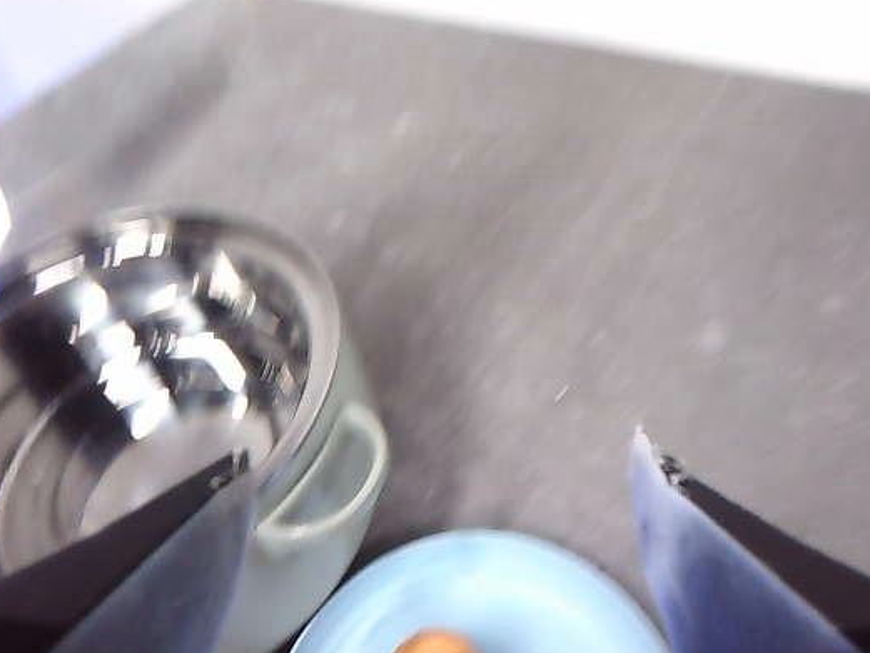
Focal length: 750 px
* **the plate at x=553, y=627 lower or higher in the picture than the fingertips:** lower
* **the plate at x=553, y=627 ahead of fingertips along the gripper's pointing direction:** 0.19 meters
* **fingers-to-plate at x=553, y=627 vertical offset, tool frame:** 0.22 meters down
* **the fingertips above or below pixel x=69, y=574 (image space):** above
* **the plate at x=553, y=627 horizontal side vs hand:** right
